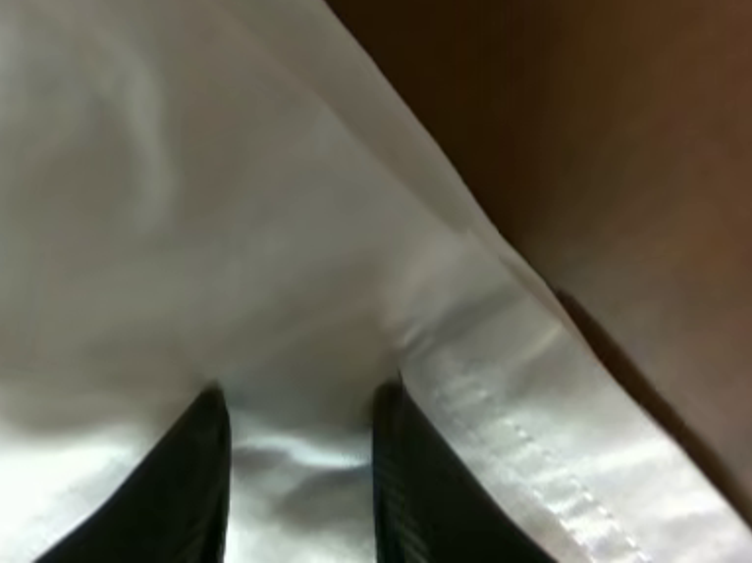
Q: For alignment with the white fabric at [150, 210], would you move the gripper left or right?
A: Left
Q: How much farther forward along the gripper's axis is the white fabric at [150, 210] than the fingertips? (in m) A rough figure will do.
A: 0.01 meters
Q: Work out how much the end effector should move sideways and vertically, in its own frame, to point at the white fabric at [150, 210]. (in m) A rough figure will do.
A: Left by 0.02 meters / up by 0.03 meters
